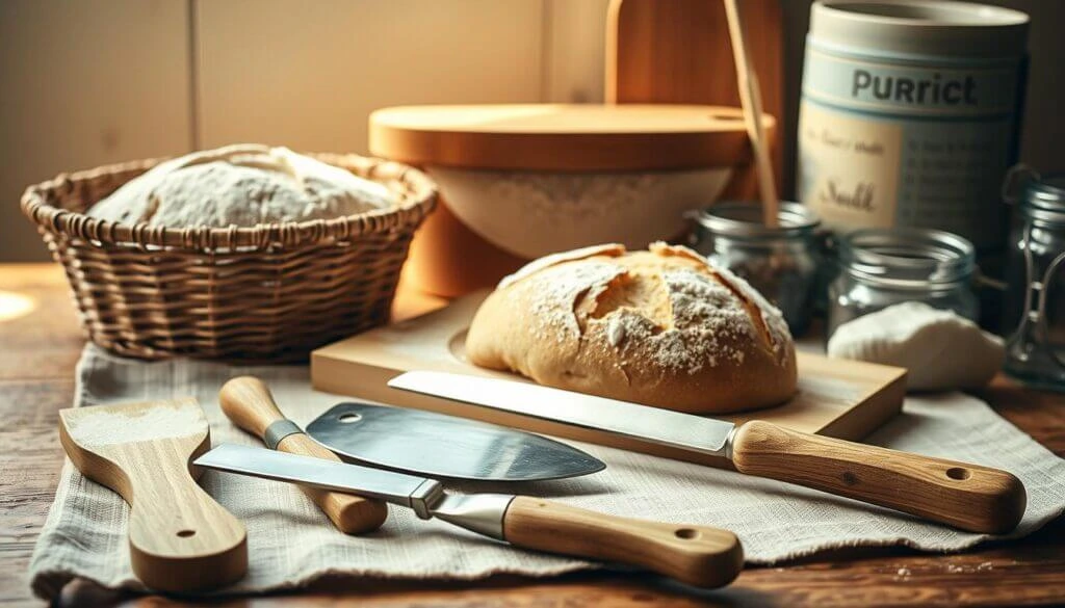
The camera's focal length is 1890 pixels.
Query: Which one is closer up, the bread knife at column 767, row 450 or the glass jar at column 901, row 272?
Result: The bread knife
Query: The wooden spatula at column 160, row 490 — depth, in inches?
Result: 34.8 inches
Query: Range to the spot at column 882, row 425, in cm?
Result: 105.0 centimetres
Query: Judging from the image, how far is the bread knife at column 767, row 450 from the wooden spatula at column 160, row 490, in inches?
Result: 11.5 inches
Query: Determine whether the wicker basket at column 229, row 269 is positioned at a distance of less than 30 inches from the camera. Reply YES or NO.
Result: NO
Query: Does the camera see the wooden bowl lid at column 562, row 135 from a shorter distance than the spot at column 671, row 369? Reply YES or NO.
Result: NO
